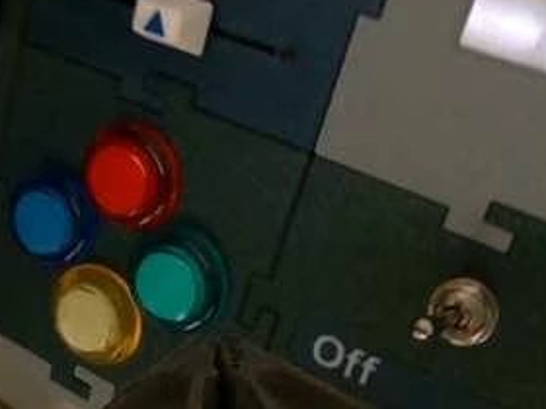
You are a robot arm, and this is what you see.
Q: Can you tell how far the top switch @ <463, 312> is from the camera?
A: 0.21 m
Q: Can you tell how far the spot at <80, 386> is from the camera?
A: 0.27 m
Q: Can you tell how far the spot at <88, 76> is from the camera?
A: 0.24 m
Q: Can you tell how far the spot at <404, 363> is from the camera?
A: 0.22 m
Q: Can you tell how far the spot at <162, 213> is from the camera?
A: 0.24 m
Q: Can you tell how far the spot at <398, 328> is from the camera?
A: 0.22 m
